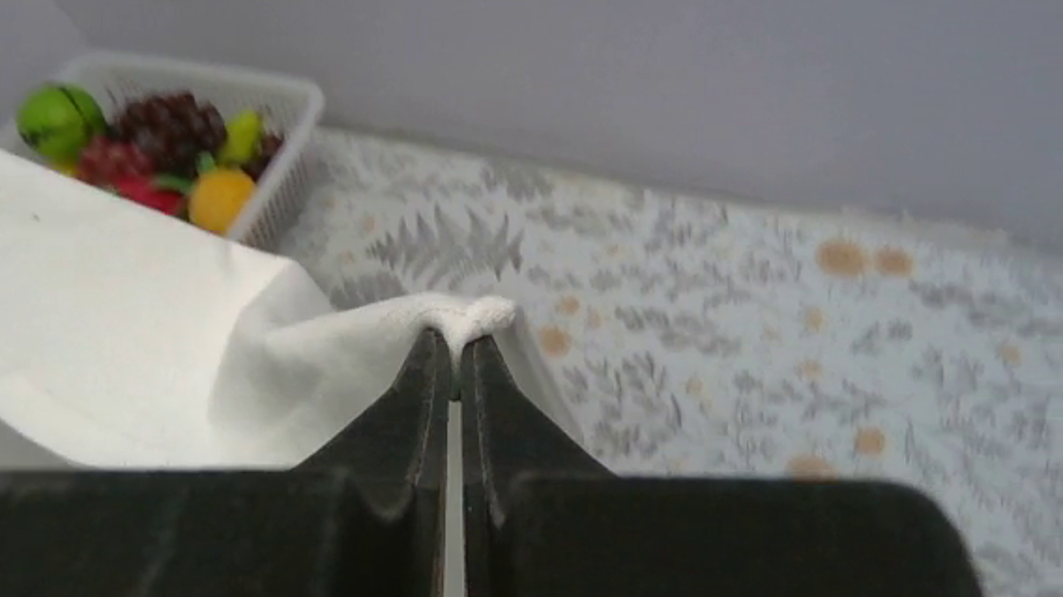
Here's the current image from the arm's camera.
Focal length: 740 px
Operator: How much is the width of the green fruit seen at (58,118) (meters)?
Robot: 0.081 meters
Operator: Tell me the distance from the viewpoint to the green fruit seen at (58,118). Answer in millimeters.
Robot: 742 millimeters
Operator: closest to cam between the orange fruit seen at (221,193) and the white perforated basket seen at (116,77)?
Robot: The orange fruit
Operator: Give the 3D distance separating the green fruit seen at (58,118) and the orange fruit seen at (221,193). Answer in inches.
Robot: 9.1 inches
